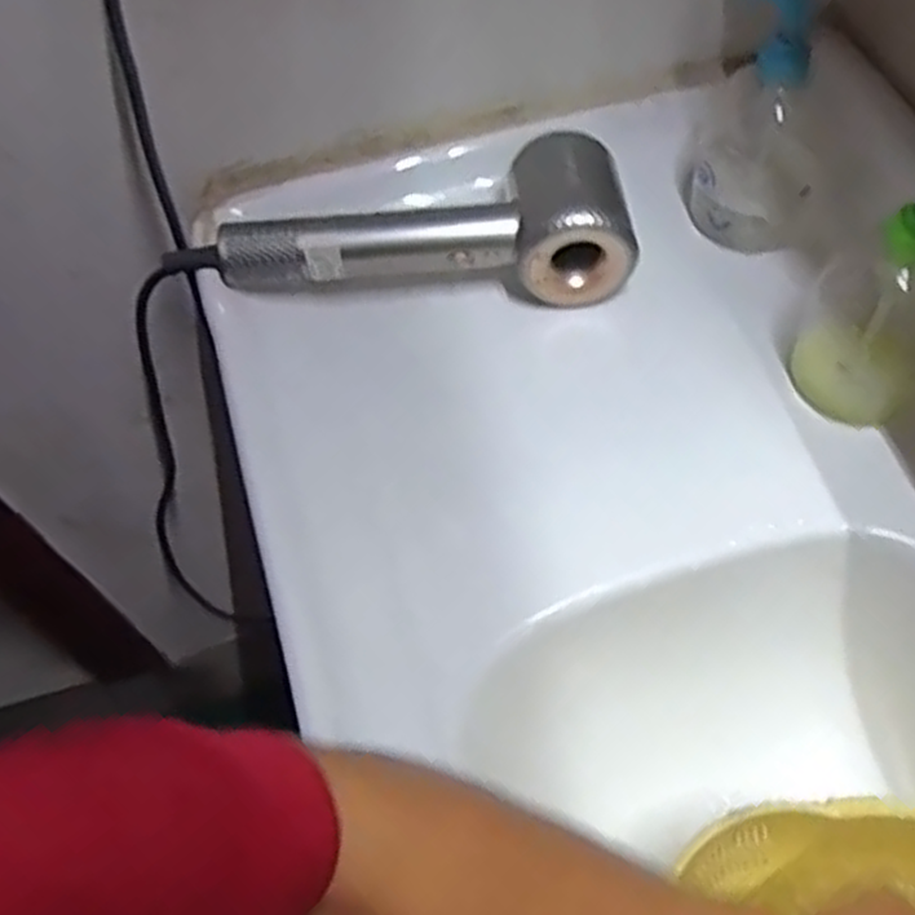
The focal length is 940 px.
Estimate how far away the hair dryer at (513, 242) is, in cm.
60.6
